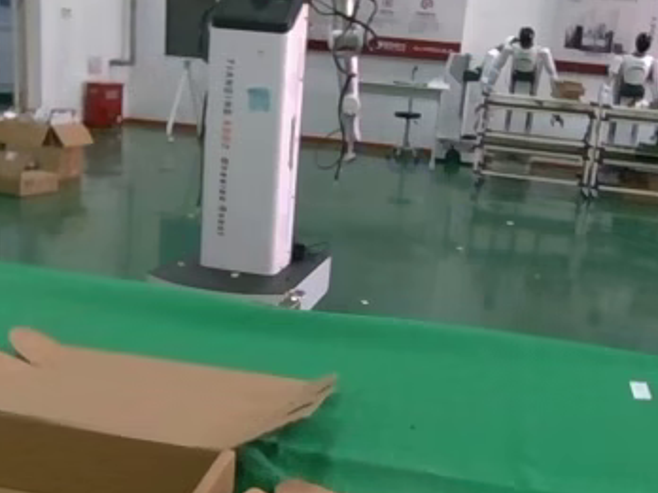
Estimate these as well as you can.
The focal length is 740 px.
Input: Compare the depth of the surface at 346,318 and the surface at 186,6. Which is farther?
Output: the surface at 186,6
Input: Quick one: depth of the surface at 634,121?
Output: 6.13 m
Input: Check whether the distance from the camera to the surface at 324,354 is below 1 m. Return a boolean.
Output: true
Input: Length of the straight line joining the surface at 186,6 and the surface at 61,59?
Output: 1.22 m
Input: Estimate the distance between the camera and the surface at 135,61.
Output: 7.39 m
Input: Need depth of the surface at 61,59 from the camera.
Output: 6.86 m
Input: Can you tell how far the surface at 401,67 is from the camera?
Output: 6.84 m
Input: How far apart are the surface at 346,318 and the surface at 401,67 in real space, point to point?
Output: 6.31 m
